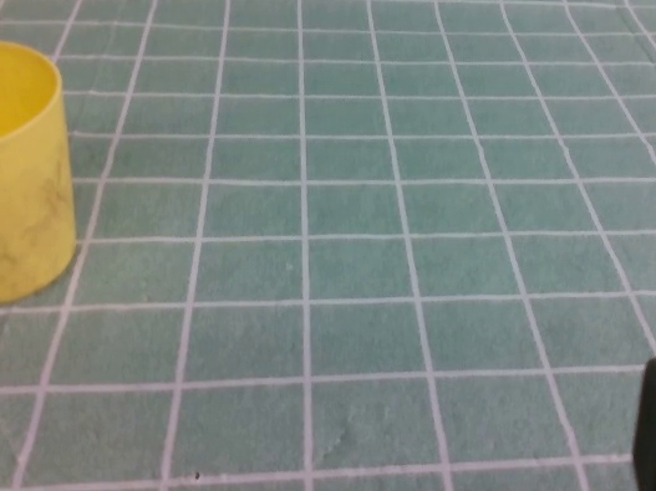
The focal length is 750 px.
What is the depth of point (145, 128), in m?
0.409
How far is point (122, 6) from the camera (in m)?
0.507
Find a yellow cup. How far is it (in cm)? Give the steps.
Position in the image: (37, 206)
Endpoints: (37, 52), (37, 289)
Apparent size = 289 - 52 = 237 px
Physical size ~ 9.6 cm
Depth = focal length * physical size / apparent size = 750 * 9.6 / 237 = 30.4 cm
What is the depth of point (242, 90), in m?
0.446
